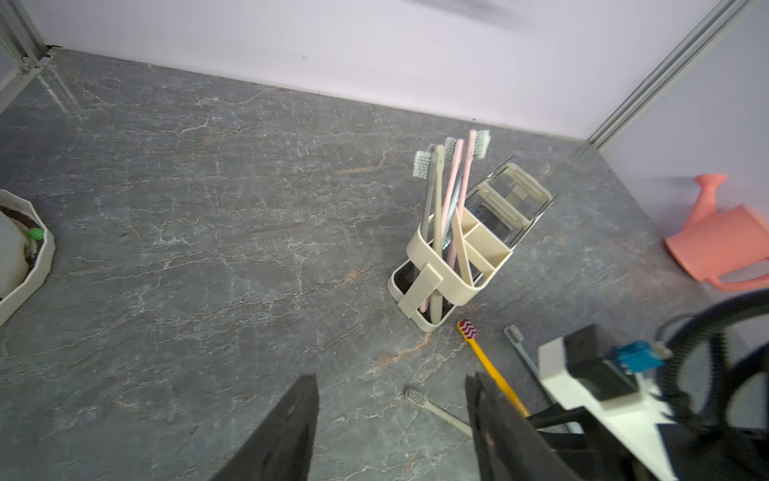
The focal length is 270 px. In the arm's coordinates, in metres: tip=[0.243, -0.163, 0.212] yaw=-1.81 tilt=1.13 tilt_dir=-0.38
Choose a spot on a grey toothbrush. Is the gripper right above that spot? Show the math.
Grey toothbrush: pixel (415, 396)
Where the gripper would land: (326, 428)
Error right in the picture: about 0.085 m
Error up in the picture: about 0.026 m
Picture right, in the arm's axes = (cos(yaw), sin(yaw)) = (cos(-1.81), sin(-1.81)) = (-0.237, -0.972)
Picture up, in the arm's axes = (-sin(yaw), cos(yaw)) = (0.972, -0.237)
Move = error right * picture right + error up * picture up = 0.085 * (-0.237, -0.972) + 0.026 * (0.972, -0.237) = (0.005, -0.089) m
Goal = tip + move = (0.243, -0.163) + (0.005, -0.089) = (0.248, -0.252) m
Length of the move = sqrt(0.005^2 + (-0.089)^2) = 0.089 m
Lined up (within 0.02 m)? 0.089 >= 0.02, so no
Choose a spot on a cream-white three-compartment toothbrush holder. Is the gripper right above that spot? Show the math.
Cream-white three-compartment toothbrush holder: pixel (500, 226)
Where the gripper would land: (326, 428)
Error right in the picture: about 0.190 m
Error up in the picture: about 0.205 m
Picture right, in the arm's axes = (cos(yaw), sin(yaw)) = (cos(-1.81), sin(-1.81)) = (-0.237, -0.972)
Picture up, in the arm's axes = (-sin(yaw), cos(yaw)) = (0.972, -0.237)
Move = error right * picture right + error up * picture up = 0.190 * (-0.237, -0.972) + 0.205 * (0.972, -0.237) = (0.154, -0.233) m
Goal = tip + move = (0.243, -0.163) + (0.154, -0.233) = (0.397, -0.396) m
Length of the move = sqrt(0.154^2 + (-0.233)^2) = 0.279 m
Lined up (within 0.02 m)? 0.279 >= 0.02, so no
